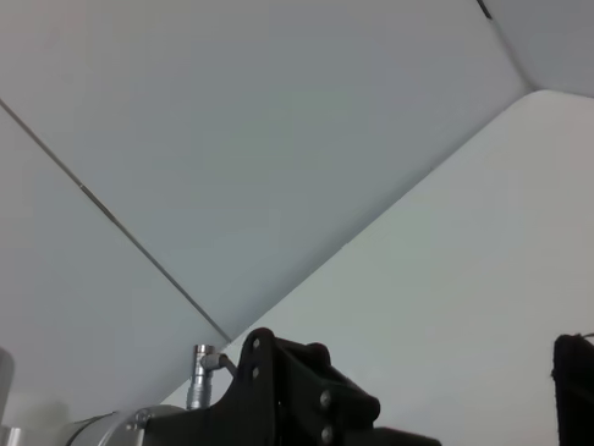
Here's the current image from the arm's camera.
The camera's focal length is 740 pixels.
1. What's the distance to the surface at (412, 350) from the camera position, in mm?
568
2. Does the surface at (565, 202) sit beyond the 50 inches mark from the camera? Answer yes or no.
no
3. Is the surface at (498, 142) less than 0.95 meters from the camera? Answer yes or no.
yes
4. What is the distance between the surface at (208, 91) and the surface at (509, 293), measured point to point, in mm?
313
